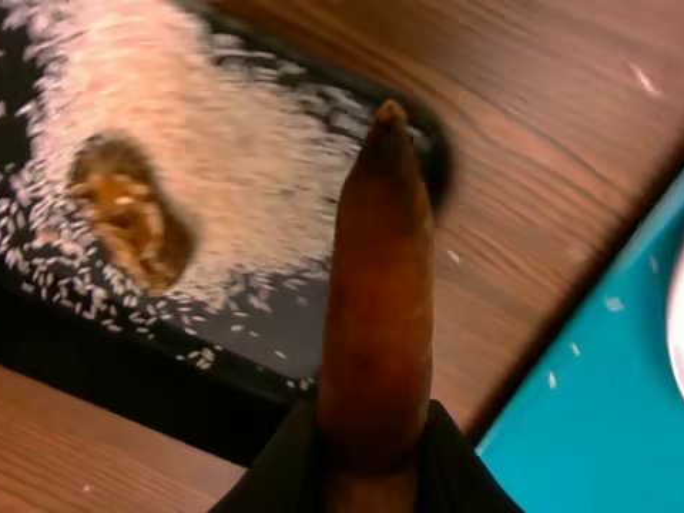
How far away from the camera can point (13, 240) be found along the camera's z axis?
244 millimetres

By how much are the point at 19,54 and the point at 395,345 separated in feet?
0.738

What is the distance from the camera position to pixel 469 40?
182 millimetres

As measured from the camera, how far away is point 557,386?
0.231 metres

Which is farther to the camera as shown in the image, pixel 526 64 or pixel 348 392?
pixel 526 64

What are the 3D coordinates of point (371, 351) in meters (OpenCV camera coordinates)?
(0.005, 0.015, 0.074)

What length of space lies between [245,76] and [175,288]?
4.35 inches

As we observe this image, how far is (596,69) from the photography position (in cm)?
17.9

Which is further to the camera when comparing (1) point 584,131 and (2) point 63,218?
(2) point 63,218

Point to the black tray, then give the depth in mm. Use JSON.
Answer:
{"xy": [83, 362], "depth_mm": 241}

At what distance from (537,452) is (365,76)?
0.705 ft

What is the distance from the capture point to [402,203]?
0.233 feet

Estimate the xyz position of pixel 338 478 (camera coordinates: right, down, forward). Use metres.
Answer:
(-0.001, 0.038, 0.079)

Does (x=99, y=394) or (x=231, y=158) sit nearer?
(x=231, y=158)

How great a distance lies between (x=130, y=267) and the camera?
210mm

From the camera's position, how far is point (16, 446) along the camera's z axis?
30.2 centimetres

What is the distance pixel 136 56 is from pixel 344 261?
0.569 feet

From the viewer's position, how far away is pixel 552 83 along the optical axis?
183 mm
